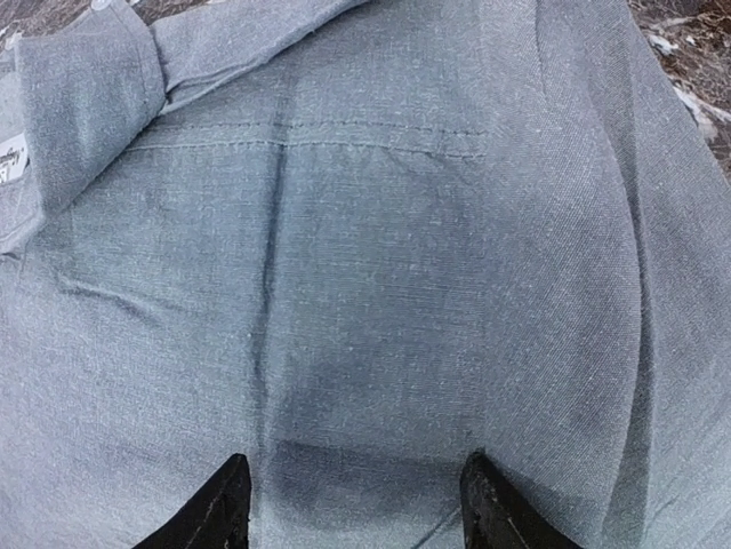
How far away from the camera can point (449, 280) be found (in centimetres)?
9.9

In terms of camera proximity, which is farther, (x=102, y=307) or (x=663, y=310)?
(x=102, y=307)

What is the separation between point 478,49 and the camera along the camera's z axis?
0.329 ft

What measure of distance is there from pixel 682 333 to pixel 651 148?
0.186ft

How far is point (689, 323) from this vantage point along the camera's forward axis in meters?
0.09

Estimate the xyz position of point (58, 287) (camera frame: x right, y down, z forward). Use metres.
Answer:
(-0.111, 0.005, 0.117)

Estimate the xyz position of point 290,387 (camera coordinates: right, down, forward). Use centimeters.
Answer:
(-1.8, 3.1, 10.3)

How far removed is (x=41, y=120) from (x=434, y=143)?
4.50 inches

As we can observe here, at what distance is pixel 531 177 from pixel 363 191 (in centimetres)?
4.6

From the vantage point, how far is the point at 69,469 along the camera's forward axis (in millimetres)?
115

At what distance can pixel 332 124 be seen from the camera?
10.5 cm

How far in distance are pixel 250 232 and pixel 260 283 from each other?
0.048 ft

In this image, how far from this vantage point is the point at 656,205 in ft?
0.30

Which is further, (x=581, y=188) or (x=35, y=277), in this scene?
(x=35, y=277)

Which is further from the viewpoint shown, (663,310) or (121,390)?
(121,390)

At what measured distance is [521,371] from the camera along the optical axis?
9.5 cm

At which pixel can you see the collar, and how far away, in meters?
[80,92], 0.090 meters

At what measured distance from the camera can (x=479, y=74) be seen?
0.10 metres
